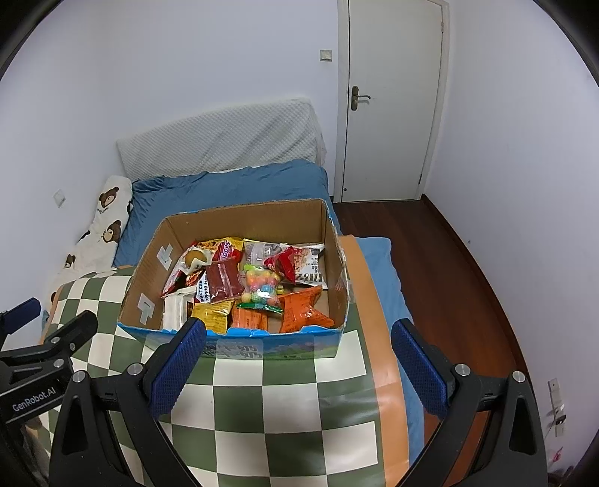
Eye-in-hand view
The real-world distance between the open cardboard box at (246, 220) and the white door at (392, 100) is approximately 178 cm.
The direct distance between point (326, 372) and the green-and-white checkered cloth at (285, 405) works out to 8 cm.
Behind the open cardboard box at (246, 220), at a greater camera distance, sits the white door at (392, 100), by 101 cm.
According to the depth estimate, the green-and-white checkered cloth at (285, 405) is 28 cm from the camera.
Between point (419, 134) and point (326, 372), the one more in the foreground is point (326, 372).
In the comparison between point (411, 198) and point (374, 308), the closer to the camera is point (374, 308).
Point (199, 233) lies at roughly 46 cm from the camera.
